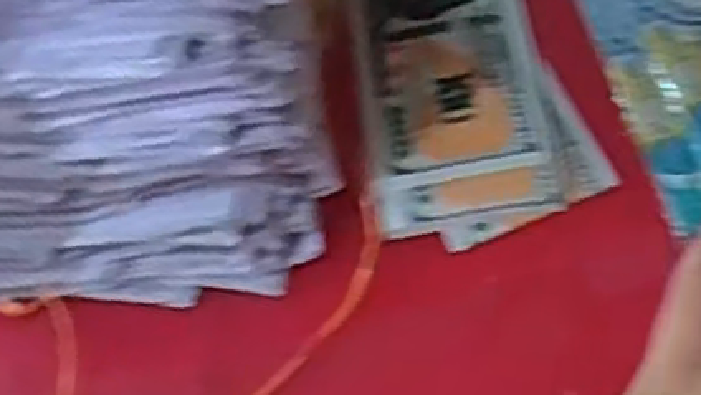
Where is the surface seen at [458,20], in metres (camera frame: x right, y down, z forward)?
(0.041, -0.067, 0.404)

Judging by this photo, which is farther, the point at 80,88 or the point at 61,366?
the point at 61,366

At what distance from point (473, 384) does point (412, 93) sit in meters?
0.111

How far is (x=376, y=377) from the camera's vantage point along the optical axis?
34.5 centimetres

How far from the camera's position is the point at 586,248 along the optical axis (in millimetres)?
356

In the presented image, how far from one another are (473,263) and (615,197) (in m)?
0.055

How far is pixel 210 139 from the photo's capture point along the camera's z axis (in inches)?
12.76

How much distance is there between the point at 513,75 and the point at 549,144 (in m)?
0.033

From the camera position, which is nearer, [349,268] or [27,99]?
[27,99]

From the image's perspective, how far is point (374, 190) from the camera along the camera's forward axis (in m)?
0.370

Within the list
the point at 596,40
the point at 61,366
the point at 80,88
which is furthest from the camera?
the point at 596,40

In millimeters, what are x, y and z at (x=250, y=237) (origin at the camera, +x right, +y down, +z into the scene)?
(-32, 13, 356)

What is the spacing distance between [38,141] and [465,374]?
148 mm

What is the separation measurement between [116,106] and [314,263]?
0.285 ft

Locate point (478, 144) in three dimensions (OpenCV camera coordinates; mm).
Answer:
(45, -19, 372)

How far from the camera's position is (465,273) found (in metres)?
0.360

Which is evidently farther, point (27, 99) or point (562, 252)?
point (562, 252)

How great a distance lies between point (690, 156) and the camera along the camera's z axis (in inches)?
14.25

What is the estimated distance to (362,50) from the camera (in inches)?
15.97

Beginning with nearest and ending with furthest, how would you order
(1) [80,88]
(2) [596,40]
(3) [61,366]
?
(1) [80,88]
(3) [61,366]
(2) [596,40]

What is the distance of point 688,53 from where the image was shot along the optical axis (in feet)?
1.251

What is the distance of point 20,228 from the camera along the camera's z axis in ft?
1.167

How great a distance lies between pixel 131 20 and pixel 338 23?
122 millimetres
